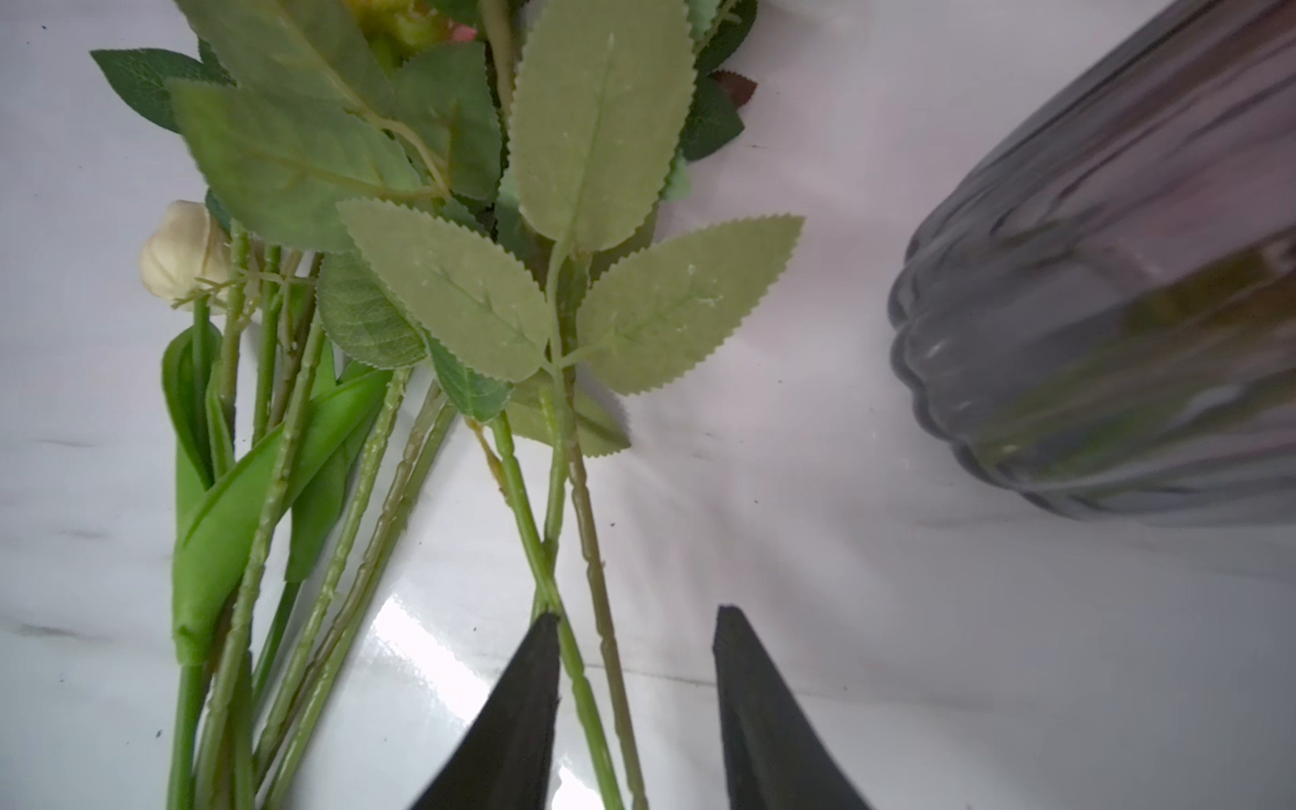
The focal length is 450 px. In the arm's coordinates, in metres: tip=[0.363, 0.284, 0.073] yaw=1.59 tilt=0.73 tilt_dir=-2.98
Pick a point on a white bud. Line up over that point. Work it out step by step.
White bud: pixel (186, 251)
Spot straight below the gripper: (658, 598)
Error right in the image ≈ -0.176 m
Error up in the image ≈ 0.113 m
Image right, in the arm's axes = (cos(yaw), sin(yaw)) = (cos(1.59), sin(1.59)) = (-0.019, 1.000)
Image up, in the arm's axes = (-sin(yaw), cos(yaw)) = (-1.000, -0.019)
Move = error right × image right + error up × image up = -0.176 × (-0.019, 1.000) + 0.113 × (-1.000, -0.019) = (-0.110, -0.178) m
Target = tip + move = (0.363, 0.284) + (-0.110, -0.178) = (0.253, 0.106) m
Distance to move = √((-0.110)² + (-0.178)²) = 0.209 m
Lined up to begin with (within 0.02 m)? 0.209 ≥ 0.02, so no
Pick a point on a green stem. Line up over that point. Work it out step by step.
Green stem: pixel (375, 445)
Spot straight below the gripper: (658, 598)
Error right in the image ≈ -0.098 m
Error up in the image ≈ 0.046 m
Image right, in the arm's axes = (cos(yaw), sin(yaw)) = (cos(1.59), sin(1.59)) = (-0.019, 1.000)
Image up, in the arm's axes = (-sin(yaw), cos(yaw)) = (-1.000, -0.019)
Move = error right × image right + error up × image up = -0.098 × (-0.019, 1.000) + 0.046 × (-1.000, -0.019) = (-0.044, -0.099) m
Target = tip + move = (0.363, 0.284) + (-0.044, -0.099) = (0.319, 0.185) m
Distance to move = √((-0.044)² + (-0.099)²) = 0.108 m
Lined up to begin with (within 0.02 m)? 0.108 ≥ 0.02, so no
